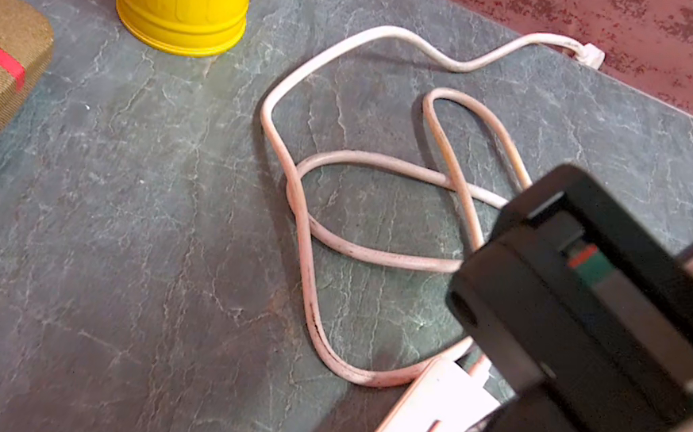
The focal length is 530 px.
Which sits in front relative to the camera, the spot at (551, 139) or the spot at (556, 57)? Tell me briefly.
Answer: Looks like the spot at (551, 139).
For this photo, is the spot at (114, 22) or the spot at (688, 139) closer to the camera? Answer in a sentence.
Answer: The spot at (114, 22) is the nearer one.
camera-to-spot at (430, 5) minus camera-to-spot at (591, 241)? Tell me briefly.
Answer: Roughly 16.3 in farther from the camera.
The spot at (22, 201) — depth? Tell me briefly.
Answer: 10.4 in.
How far apart, point to point, are the spot at (688, 139) and the spot at (591, 241)? Tell me briefly.
Answer: About 18.7 in.
Estimate how far the spot at (22, 201) lies from the spot at (114, 22) in the physical scene. Tell me briefly.
Answer: Straight line: 6.2 in.
